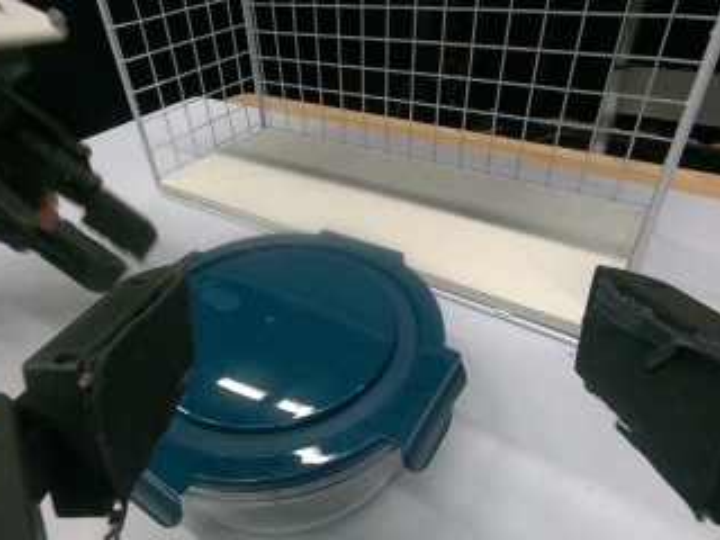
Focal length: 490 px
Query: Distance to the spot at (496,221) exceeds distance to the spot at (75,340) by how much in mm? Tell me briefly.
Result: 310 millimeters behind.
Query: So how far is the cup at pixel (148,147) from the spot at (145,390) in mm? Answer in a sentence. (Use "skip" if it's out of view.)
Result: skip
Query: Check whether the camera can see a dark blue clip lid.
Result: yes
